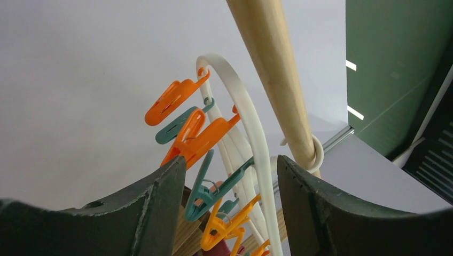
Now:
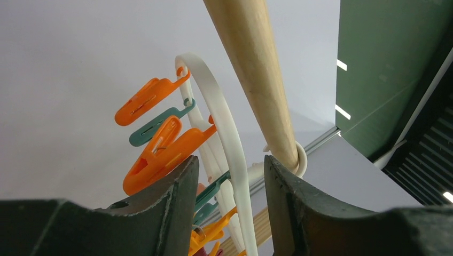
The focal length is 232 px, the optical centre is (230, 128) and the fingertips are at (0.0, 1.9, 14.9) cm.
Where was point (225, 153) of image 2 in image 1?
[249, 139]
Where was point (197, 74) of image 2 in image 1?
[220, 69]
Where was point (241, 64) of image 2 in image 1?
[260, 57]
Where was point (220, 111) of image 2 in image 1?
[243, 101]
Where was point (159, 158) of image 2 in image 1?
[190, 146]
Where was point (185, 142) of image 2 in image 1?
[212, 132]
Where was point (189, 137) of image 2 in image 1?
[216, 127]
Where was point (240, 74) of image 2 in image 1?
[259, 67]
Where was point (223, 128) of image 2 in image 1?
[246, 116]
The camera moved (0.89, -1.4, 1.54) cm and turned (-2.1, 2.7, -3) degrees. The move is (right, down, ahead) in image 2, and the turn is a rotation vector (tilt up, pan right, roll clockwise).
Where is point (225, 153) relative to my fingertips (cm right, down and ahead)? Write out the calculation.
Same point in image 1: (249, 139)
Lens distortion: small
With the camera's turn undone = (249, 139) rotated by (2.1, -2.7, 3) degrees = (238, 131)
Parallax in y = 131 - 153 = -22 px
Pixels from centre = 131 - 128 = 3 px
Depth = (focal length · move down - pixels from centre · move ahead) / parallax = (232 · (-1.4) - 3 · 1.54) / (-22) = (-324.8 - 4.62) / (-22) = -329.42 / (-22) = 15.0 cm
Right of the camera = (x - centre x) · depth / focal length = (225 - 230) · 15.0 / 232 = -0.3 cm
Down from the camera = (y - centre y) · depth / focal length = (153 - 128) · 15.0 / 232 = 1.6 cm
From the fingertips = (right, down, depth) - fingertips = (-0.3, 1.6, 15.0) - (0.0, 1.9, 14.9) = (-0.3, -0.3, 0.1) cm
Would closing now pinch that exact spot? yes
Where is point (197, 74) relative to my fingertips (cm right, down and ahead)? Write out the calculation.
Same point in image 1: (220, 69)
Lens distortion: small
With the camera's turn undone = (220, 69) rotated by (2.1, -2.7, 3) degrees = (212, 59)
Parallax in x = 212 - 197 = 15 px
Pixels from centre = 212 - 230 = -18 px
Depth = (focal length · move right - pixels from centre · move ahead) / parallax = (232 · 0.89 - (-18) · 1.54) / 15 = (206.48 - (-27.72)) / 15 = 234.2 / 15 = 15.6 cm
Right of the camera = (x - centre x) · depth / focal length = (197 - 230) · 15.6 / 232 = -2.2 cm
Down from the camera = (y - centre y) · depth / focal length = (74 - 128) · 15.6 / 232 = -3.6 cm
From the fingertips = (right, down, depth) - fingertips = (-2.2, -3.6, 15.6) - (0.0, 1.9, 14.9) = (-2.2, -5.5, 0.7) cm
Would closing now pinch that exact spot? no
